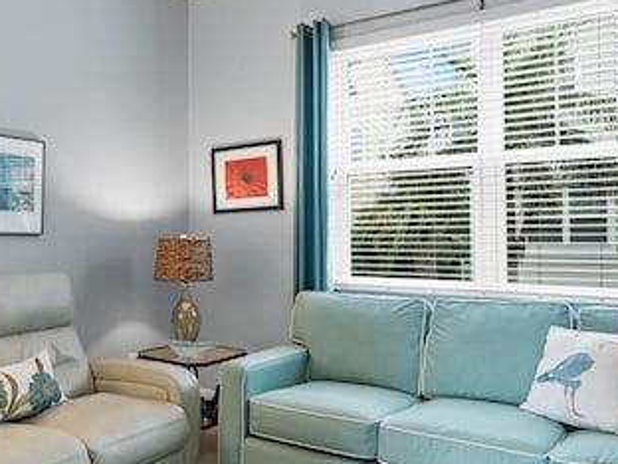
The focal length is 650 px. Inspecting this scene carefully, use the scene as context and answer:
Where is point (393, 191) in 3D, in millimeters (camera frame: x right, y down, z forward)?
(449, -225, 3646)

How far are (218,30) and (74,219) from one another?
1.59 m

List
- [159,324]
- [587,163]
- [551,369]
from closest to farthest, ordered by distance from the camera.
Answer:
[551,369] < [587,163] < [159,324]

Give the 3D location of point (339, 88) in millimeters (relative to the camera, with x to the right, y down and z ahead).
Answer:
(164, -831, 3778)

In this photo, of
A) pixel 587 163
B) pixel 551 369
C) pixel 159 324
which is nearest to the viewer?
pixel 551 369

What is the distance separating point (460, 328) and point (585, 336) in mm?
518

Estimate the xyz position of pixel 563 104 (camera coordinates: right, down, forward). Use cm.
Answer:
(118, -60, 320)

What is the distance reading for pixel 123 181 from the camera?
3760 mm

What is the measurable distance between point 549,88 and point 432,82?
1.88 feet

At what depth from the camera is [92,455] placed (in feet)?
7.38

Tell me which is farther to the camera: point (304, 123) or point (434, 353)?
point (304, 123)

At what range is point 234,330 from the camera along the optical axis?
402cm

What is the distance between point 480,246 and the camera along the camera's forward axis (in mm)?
3393

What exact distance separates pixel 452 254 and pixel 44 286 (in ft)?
6.73

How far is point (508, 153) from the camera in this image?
3.32 metres

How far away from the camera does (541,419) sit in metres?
2.49

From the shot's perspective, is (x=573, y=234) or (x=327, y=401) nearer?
(x=327, y=401)

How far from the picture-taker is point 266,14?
12.9 ft

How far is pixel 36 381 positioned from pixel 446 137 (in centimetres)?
232

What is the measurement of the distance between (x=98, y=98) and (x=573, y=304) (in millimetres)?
2684

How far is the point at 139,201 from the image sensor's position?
387 centimetres

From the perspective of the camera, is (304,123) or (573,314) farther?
(304,123)

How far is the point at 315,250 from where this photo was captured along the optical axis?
3620mm
